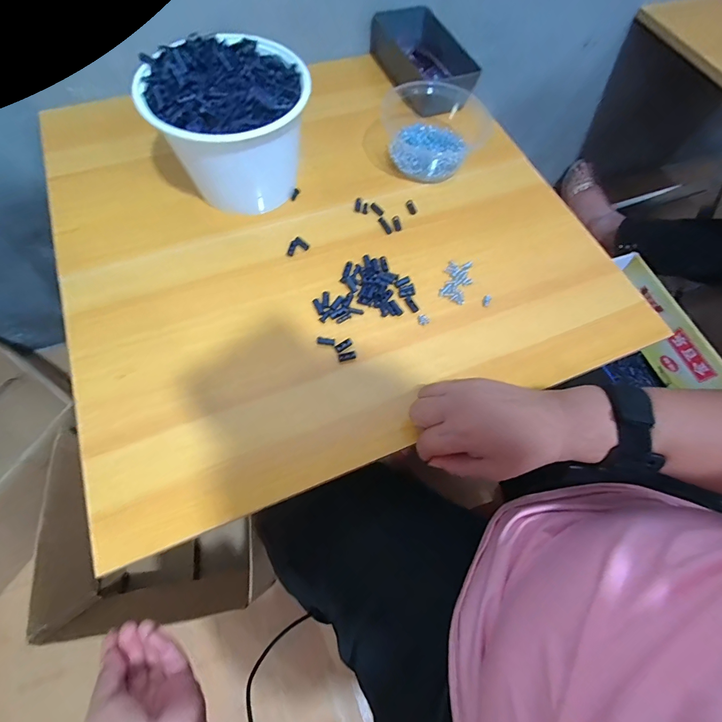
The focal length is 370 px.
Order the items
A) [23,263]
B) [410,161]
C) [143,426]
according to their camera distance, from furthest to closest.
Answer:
[23,263] → [410,161] → [143,426]

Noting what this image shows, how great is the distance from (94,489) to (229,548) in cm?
49.7

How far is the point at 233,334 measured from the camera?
384 millimetres

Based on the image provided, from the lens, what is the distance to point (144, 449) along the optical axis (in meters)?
0.328

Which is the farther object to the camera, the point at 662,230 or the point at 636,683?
the point at 662,230

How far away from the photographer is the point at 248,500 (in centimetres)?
31.7

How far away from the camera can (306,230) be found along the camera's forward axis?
444 millimetres

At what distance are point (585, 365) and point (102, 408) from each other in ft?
1.573

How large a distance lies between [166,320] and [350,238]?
8.79 inches

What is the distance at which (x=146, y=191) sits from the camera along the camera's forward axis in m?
0.445

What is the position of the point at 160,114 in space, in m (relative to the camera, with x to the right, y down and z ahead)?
(-0.194, -0.239, 0.363)

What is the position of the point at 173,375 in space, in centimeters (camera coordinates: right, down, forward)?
(-18.2, 1.4, 36.4)

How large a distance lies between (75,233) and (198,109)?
0.654 ft

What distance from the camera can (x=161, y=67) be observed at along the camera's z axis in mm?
366

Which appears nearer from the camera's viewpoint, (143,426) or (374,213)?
(143,426)

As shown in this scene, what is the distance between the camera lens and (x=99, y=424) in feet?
1.094

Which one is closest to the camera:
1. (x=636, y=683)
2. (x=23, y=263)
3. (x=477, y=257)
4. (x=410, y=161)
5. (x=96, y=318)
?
(x=636, y=683)

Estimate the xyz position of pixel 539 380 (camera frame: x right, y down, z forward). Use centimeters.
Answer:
(18.6, 2.0, 39.0)

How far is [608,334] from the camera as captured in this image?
0.413 m

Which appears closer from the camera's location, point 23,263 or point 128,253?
point 128,253

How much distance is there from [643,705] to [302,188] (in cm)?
53.1

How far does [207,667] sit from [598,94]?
1.470 metres

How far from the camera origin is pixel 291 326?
388 millimetres
